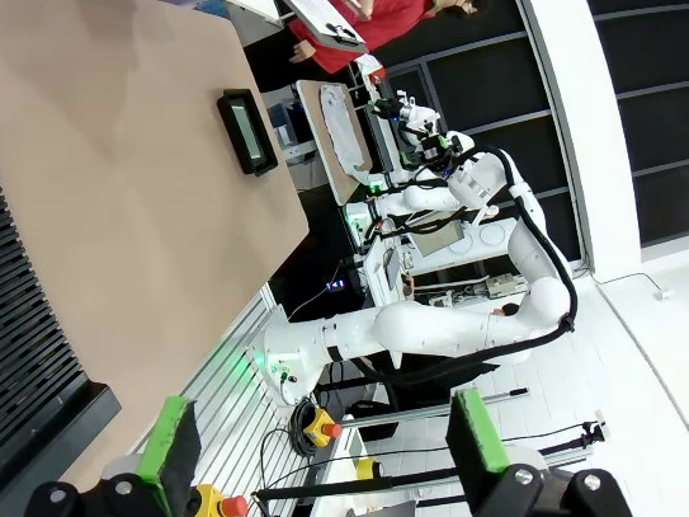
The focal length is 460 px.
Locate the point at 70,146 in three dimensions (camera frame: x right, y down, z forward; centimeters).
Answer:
(-32.6, -13.7, 47.1)

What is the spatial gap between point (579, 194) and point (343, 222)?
11.836 feet

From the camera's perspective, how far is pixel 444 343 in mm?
961

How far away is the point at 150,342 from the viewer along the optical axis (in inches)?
21.08

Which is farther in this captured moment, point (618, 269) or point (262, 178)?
point (618, 269)

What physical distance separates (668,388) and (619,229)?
2162mm

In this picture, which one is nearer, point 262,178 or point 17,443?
point 17,443

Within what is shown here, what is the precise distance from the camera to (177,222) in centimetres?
65.6

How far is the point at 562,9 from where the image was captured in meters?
3.722

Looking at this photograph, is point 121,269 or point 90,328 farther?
point 121,269

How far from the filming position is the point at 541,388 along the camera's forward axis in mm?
3597

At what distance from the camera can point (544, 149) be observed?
4615 mm

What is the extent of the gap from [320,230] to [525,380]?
8.786 ft

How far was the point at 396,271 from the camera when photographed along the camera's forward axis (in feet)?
9.026

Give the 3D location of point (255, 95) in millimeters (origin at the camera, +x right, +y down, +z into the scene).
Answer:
(-208, -386, 1032)

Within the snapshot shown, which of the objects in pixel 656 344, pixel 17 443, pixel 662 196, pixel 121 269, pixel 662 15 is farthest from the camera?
pixel 662 196

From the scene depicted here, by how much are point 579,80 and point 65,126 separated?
4698mm

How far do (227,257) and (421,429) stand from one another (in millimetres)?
3400

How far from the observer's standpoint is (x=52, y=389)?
350mm

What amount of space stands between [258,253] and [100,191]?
409 mm

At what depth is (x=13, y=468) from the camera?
0.904 ft

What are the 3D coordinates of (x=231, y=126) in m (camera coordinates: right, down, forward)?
(-0.225, -0.266, 0.879)

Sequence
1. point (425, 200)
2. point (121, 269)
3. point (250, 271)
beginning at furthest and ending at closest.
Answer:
point (425, 200)
point (250, 271)
point (121, 269)
